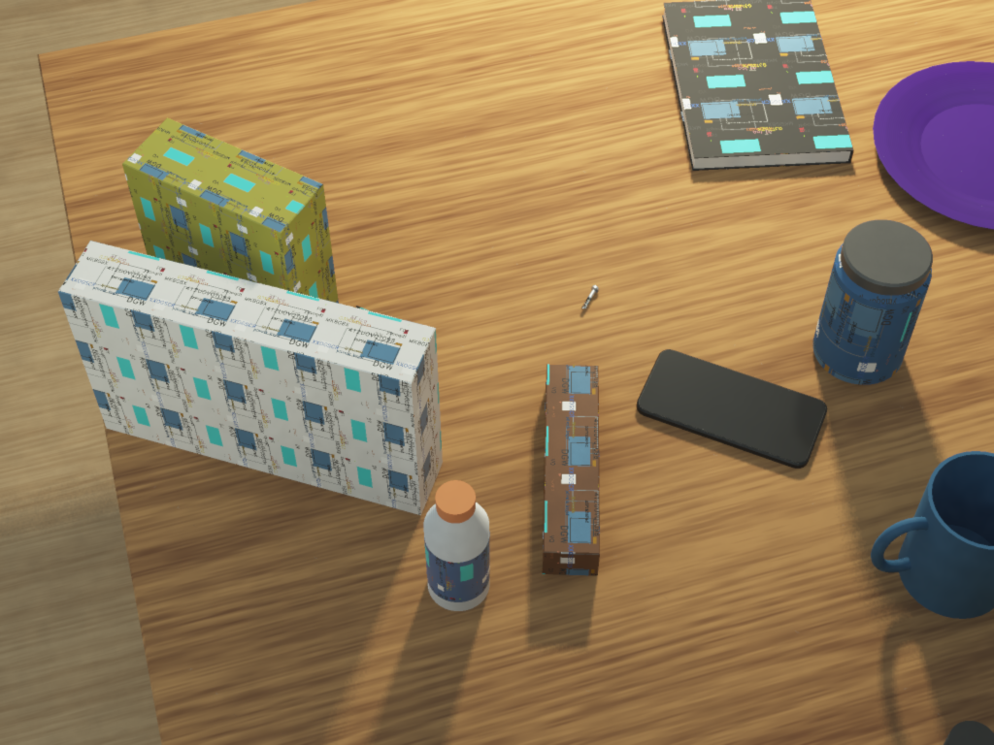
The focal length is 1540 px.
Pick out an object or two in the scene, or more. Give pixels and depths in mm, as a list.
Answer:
- phone (732, 408): 1351 mm
- box (571, 471): 1278 mm

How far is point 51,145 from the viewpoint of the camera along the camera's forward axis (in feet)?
7.87

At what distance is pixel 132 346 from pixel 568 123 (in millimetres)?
554

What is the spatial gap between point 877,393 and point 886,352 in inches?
2.04

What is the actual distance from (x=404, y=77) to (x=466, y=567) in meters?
0.63

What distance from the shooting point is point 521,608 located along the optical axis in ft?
4.08

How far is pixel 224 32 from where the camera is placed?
1656 millimetres

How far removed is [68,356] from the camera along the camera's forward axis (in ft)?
7.06

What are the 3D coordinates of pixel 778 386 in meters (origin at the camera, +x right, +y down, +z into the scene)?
(0.249, 0.012, 1.365)

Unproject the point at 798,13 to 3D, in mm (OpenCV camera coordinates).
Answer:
(322, -385, 1648)

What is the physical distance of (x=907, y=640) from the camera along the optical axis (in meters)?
1.23

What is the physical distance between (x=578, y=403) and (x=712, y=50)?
0.49 m

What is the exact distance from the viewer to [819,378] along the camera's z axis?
1.38m

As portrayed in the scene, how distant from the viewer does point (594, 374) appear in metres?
1.34

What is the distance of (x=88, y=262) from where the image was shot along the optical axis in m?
1.21

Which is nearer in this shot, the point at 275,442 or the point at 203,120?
the point at 275,442
